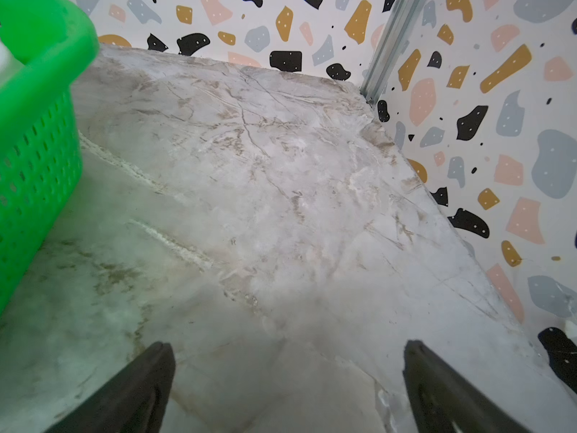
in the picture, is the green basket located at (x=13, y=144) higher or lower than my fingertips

higher

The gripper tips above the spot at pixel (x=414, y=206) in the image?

no

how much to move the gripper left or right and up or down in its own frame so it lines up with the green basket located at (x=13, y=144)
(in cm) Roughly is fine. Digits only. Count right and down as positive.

[-10, -7]

